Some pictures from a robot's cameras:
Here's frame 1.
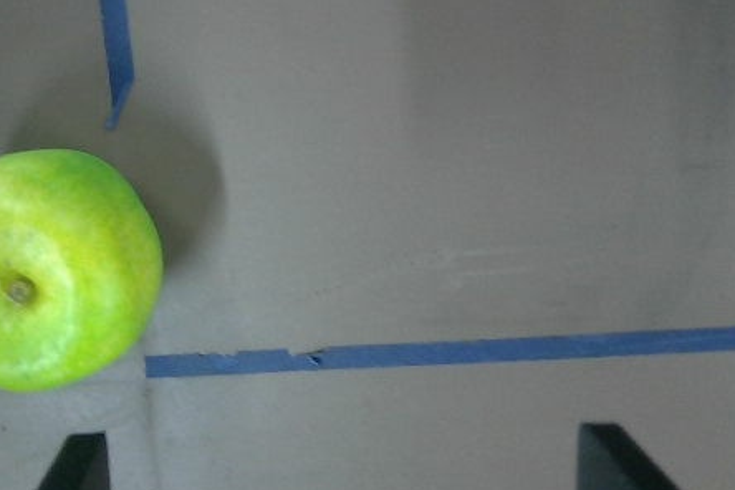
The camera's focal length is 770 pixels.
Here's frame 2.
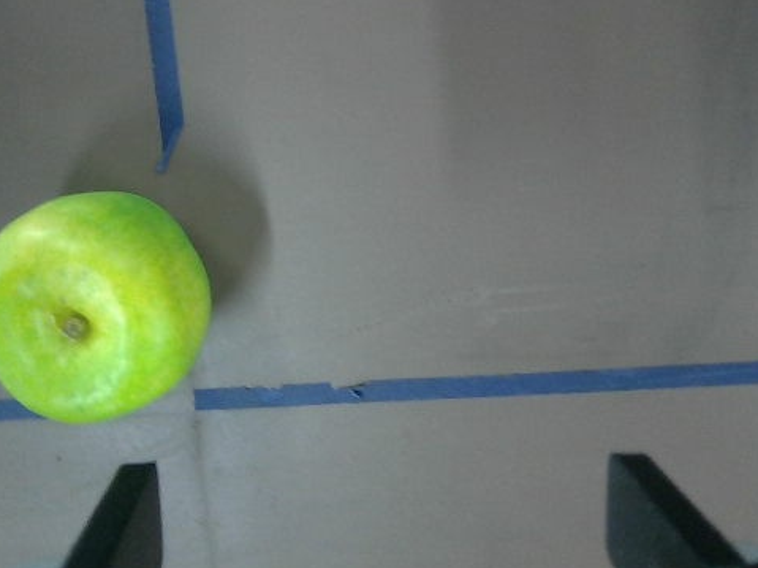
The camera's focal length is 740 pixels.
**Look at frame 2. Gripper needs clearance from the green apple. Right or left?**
right

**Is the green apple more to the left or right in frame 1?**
left

